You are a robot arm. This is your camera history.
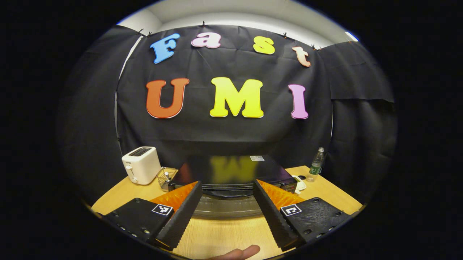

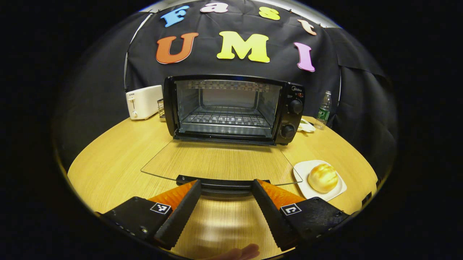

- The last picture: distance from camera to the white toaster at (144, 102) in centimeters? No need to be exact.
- 40 centimetres
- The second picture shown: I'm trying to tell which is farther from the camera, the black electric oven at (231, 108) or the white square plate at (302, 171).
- the black electric oven
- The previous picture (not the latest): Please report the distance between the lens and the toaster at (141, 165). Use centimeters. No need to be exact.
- 38 centimetres
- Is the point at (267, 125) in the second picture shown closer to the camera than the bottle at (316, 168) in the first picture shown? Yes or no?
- yes
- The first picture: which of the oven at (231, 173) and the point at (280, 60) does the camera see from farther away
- the point at (280, 60)
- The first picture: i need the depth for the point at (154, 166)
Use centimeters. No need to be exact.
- 50 centimetres
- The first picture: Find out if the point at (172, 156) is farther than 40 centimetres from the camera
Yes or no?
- yes
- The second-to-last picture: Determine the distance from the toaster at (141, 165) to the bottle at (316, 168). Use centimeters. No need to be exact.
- 85 centimetres
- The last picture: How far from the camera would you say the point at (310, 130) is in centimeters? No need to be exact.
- 41 centimetres
